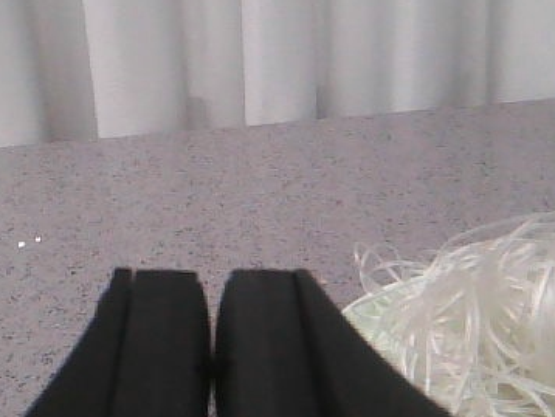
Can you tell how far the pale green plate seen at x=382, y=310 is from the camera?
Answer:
16.0 in
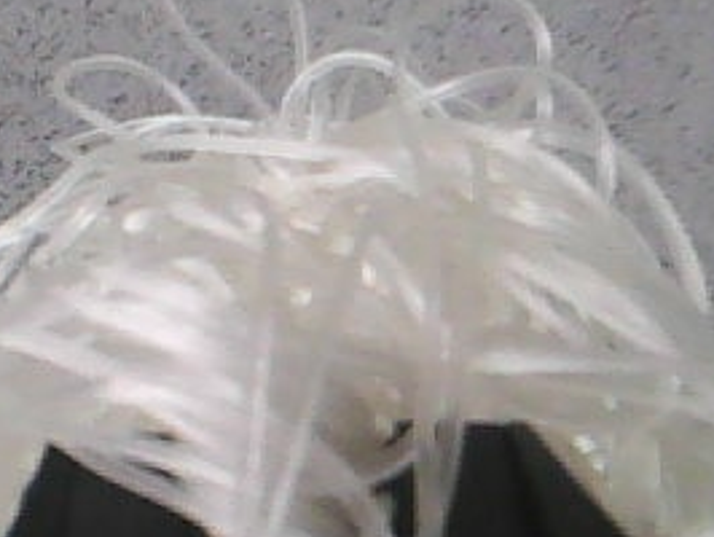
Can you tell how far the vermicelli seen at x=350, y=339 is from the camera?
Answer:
4.7 in
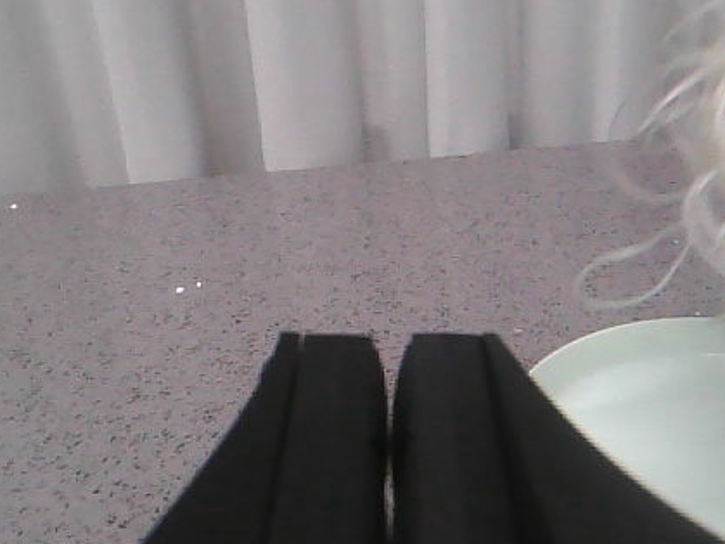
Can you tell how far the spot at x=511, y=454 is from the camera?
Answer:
3.5 in
